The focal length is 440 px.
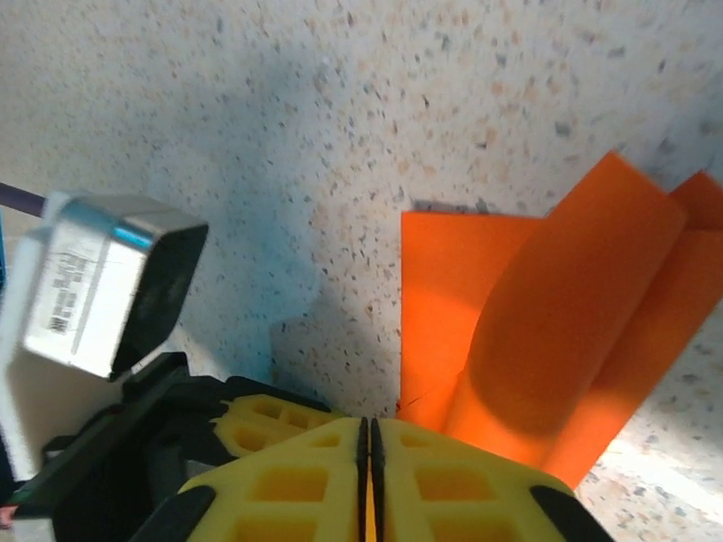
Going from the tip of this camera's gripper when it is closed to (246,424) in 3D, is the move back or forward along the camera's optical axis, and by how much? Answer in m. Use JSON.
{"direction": "forward", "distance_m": 0.045}

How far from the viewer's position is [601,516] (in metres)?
0.11

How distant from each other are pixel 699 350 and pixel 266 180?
14.6 centimetres

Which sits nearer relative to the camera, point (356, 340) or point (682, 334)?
point (682, 334)

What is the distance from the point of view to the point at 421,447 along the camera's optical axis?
0.08 metres

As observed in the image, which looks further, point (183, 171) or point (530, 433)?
point (183, 171)

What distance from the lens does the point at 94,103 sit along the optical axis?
0.880ft

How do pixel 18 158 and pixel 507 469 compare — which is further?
pixel 18 158

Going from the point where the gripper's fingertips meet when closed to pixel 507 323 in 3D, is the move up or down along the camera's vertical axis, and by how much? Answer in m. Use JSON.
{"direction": "up", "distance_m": 0.023}

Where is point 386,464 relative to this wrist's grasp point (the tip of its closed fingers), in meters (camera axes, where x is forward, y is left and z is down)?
(-0.023, -0.002, -0.005)

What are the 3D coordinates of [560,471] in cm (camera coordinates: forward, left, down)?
(11.0, -4.9, 4.9)

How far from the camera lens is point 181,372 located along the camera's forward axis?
182 mm

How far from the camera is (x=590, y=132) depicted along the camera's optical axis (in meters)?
0.10

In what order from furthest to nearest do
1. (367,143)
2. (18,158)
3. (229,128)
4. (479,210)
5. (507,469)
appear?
1. (18,158)
2. (229,128)
3. (367,143)
4. (479,210)
5. (507,469)

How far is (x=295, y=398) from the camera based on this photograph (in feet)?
0.53

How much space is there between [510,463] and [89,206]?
107 mm

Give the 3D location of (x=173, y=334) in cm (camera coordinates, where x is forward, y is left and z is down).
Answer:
(24.4, 10.5, 3.3)

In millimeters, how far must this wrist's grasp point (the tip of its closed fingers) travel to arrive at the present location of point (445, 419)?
44

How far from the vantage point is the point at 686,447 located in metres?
0.10

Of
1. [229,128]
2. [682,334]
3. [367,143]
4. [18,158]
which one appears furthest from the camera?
[18,158]

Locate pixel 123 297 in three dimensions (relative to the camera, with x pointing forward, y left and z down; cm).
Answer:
(10.8, 5.9, 0.5)

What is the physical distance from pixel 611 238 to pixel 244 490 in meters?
0.08

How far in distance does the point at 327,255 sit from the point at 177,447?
0.249 ft

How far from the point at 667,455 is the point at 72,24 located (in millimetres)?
360

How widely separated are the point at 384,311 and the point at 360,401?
3.7 cm

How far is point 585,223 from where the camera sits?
3.70 inches

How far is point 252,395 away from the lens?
6.13 inches
